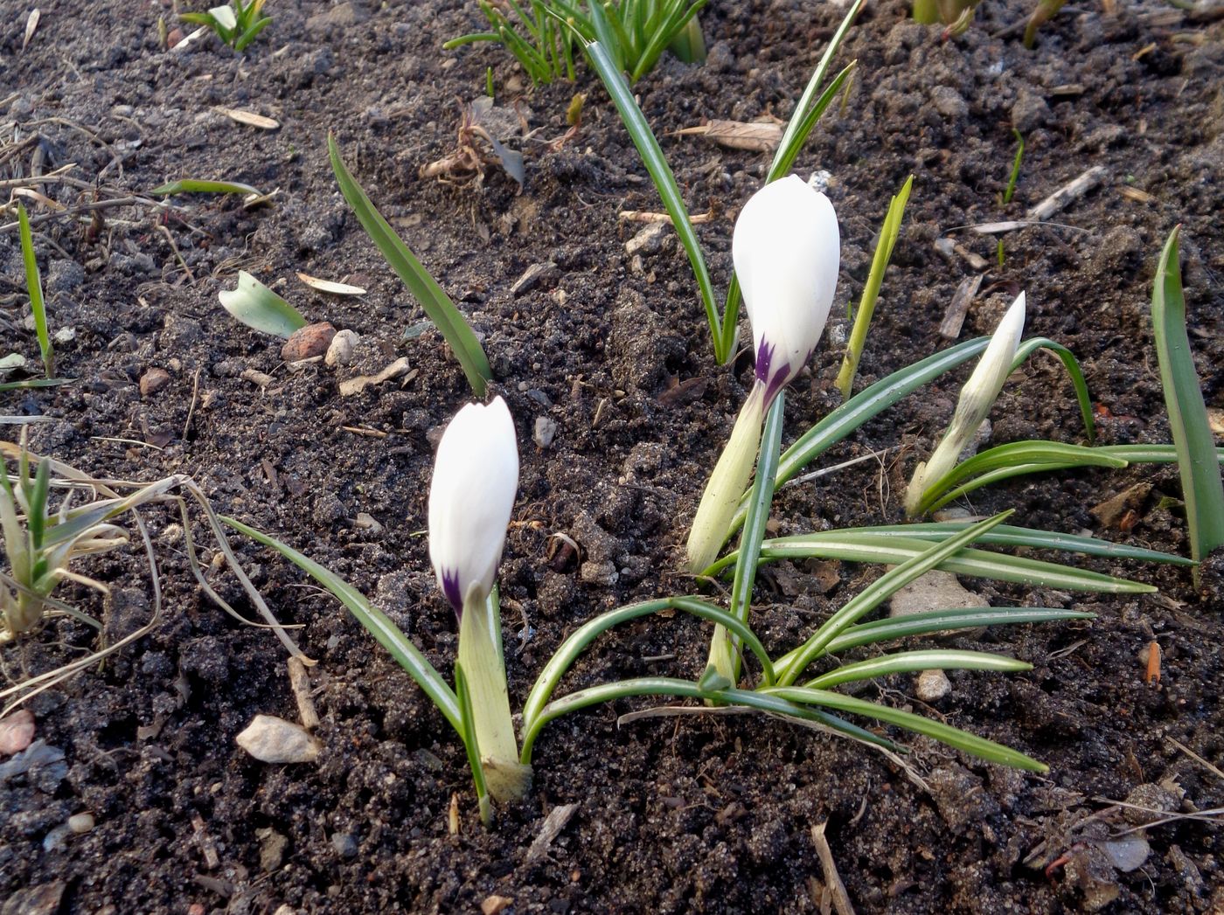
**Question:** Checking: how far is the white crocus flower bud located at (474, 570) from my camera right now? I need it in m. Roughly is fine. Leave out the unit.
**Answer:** 0.24

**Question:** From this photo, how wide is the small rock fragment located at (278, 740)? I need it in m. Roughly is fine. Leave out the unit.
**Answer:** 0.01

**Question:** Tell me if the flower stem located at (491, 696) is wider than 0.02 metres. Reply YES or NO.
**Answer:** NO.

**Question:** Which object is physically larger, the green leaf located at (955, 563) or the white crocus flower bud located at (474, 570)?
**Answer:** green leaf

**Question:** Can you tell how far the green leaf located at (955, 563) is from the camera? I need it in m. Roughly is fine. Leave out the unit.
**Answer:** 0.28

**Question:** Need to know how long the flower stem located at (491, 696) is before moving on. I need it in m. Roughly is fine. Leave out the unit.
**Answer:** 0.05

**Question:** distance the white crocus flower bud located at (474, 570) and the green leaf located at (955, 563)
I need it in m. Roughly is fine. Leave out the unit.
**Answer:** 0.13

